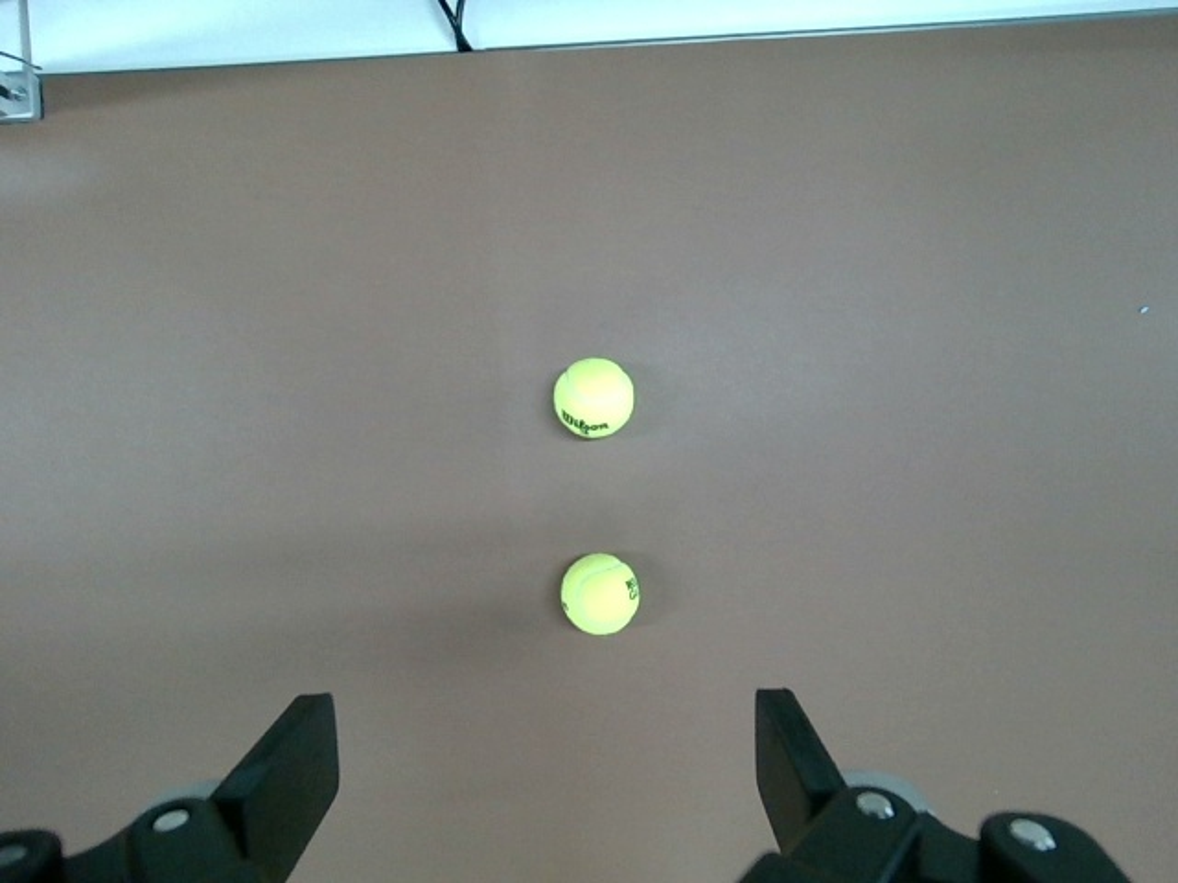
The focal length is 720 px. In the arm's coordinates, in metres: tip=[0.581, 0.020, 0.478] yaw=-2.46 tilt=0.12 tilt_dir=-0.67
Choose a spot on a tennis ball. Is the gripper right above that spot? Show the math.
Tennis ball: pixel (599, 587)
Going straight down, the gripper lands at: (591, 510)
Gap right in the picture ~ 0.007 m
Gap up in the picture ~ -0.060 m
Picture right, in the arm's axes = (cos(yaw), sin(yaw)) = (cos(-2.46), sin(-2.46)) = (-0.777, -0.630)
Picture up, in the arm's axes = (-sin(yaw), cos(yaw)) = (0.630, -0.777)
Move = gap right * picture right + gap up * picture up = 0.007 * (-0.777, -0.630) + (-0.060) * (0.630, -0.777) = (-0.043, 0.042) m
Target = tip + move = (0.581, 0.020) + (-0.043, 0.042) = (0.538, 0.062) m
Length of the move = sqrt((-0.043)**2 + 0.042**2) = 0.060 m
Lined up (within 0.02 m)? 0.060 >= 0.02, so no
